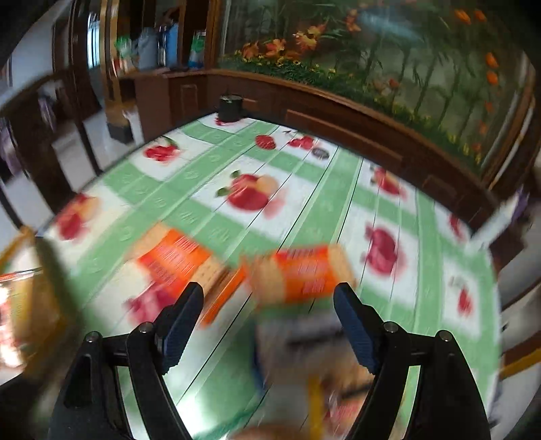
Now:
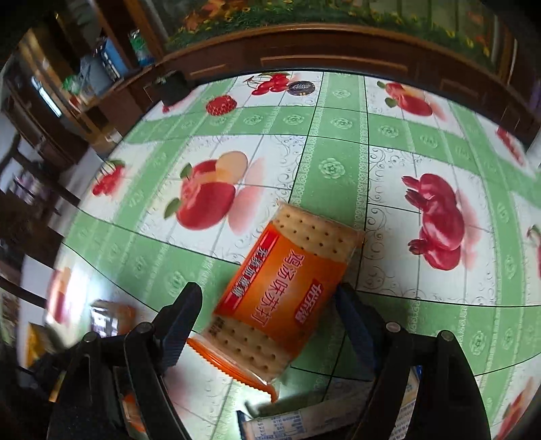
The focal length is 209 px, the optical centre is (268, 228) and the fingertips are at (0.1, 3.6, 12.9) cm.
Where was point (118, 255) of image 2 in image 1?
[166, 205]
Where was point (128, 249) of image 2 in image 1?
[177, 205]
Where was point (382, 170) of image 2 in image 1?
[354, 216]
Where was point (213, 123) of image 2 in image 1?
[258, 152]
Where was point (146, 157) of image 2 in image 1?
[201, 151]
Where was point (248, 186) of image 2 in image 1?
[277, 199]
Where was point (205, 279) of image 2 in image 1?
[240, 240]
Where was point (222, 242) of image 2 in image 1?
[255, 224]
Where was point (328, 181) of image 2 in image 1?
[323, 212]
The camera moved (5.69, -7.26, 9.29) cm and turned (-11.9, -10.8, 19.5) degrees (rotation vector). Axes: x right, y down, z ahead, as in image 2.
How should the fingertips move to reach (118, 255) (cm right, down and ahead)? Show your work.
Match in image 1: (166, 205)
Lens distortion: too large to triangulate
Depth by eye ≈ 17.5 cm
Right of the camera ≈ -15.5 cm
Down from the camera ≈ 2.7 cm
Offset = (right, down, depth) − fingertips = (-15.5, 2.7, 17.5) − (0.1, 3.6, 12.9) = (-15.6, -0.9, 4.6) cm
Between the fingers? no
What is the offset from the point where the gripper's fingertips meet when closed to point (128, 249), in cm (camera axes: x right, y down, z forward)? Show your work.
Match in image 1: (177, 205)
Lens distortion: too large to triangulate
Depth by eye ≈ 17.5 cm
Right of the camera ≈ -14.0 cm
Down from the camera ≈ 2.1 cm
Offset = (right, down, depth) − fingertips = (-14.0, 2.1, 17.5) − (0.1, 3.6, 12.9) = (-14.1, -1.5, 4.6) cm
Between the fingers? no
